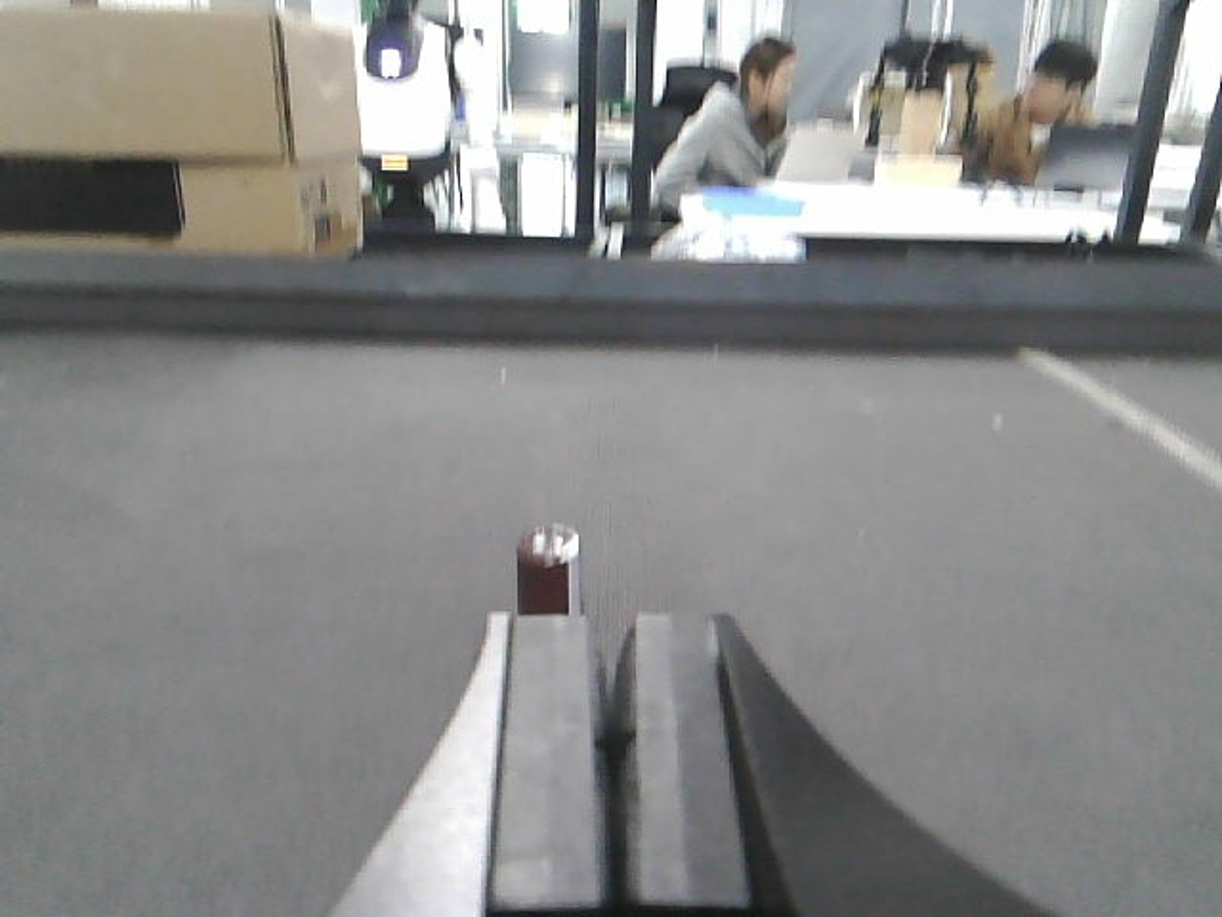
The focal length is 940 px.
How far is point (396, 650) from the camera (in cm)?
42.5
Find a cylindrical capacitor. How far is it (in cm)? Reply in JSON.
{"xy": [548, 568], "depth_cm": 41.8}
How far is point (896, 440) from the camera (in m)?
0.678
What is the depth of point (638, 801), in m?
0.084
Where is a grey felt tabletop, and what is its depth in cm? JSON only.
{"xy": [230, 499], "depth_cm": 57.2}
